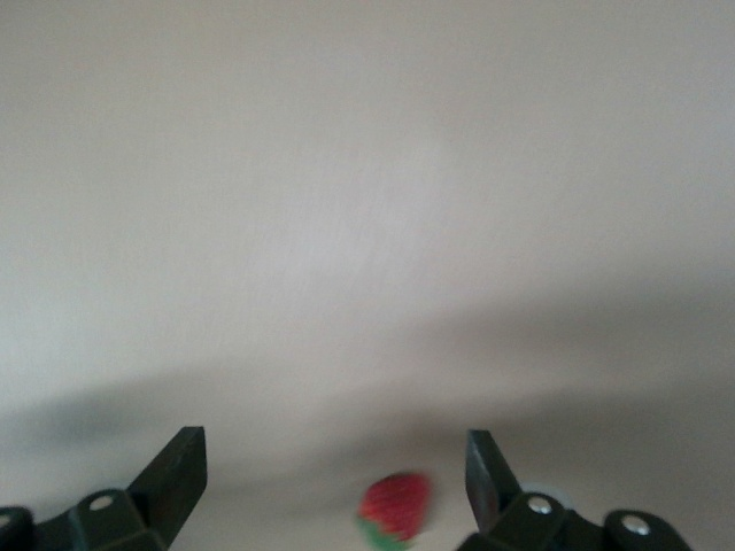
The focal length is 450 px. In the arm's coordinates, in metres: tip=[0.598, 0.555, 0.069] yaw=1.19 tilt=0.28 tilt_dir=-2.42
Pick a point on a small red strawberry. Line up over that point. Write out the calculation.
Small red strawberry: at (394, 504)
Spot straight below the gripper: (382, 392)
Error right in the picture: about 0.006 m
Error up in the picture: about -0.058 m
Picture right, in the arm's axes = (cos(yaw), sin(yaw)) = (cos(1.19), sin(1.19)) = (0.372, 0.928)
Picture up, in the arm's axes = (-sin(yaw), cos(yaw)) = (-0.928, 0.372)
Move = error right * picture right + error up * picture up = 0.006 * (0.372, 0.928) + (-0.058) * (-0.928, 0.372) = (0.056, -0.016) m
Target = tip + move = (0.598, 0.555) + (0.056, -0.016) = (0.654, 0.539) m
Distance to move = sqrt(0.056^2 + (-0.016)^2) = 0.058 m
Lined up before the move (within 0.02 m)? 0.058 >= 0.02, so no
